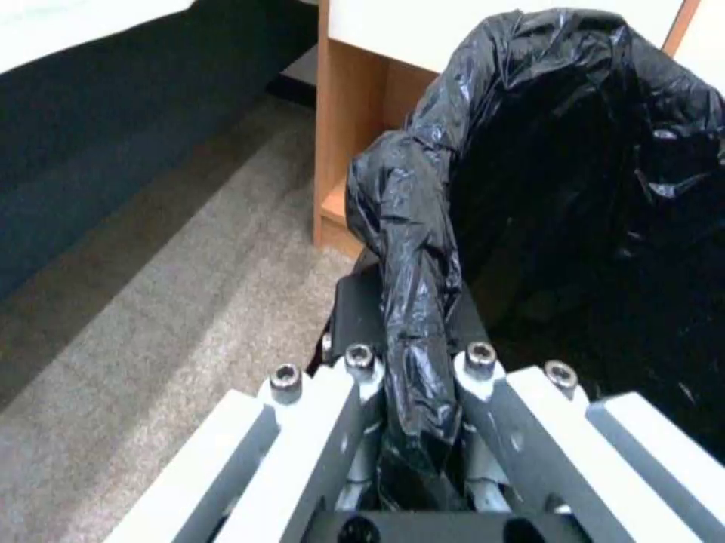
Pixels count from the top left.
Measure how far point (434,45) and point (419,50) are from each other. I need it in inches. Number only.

0.7

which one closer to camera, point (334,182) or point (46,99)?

point (46,99)

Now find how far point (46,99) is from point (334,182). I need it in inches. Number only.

16.3

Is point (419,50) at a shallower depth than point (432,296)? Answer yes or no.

No.

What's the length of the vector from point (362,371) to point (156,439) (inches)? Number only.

18.1

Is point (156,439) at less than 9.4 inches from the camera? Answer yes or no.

No.

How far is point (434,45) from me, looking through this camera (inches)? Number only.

17.1

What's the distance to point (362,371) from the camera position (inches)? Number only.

3.6

